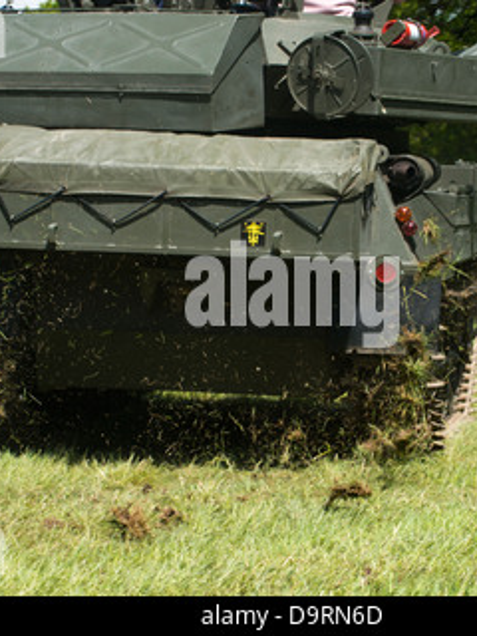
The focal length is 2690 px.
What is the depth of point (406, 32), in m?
14.414
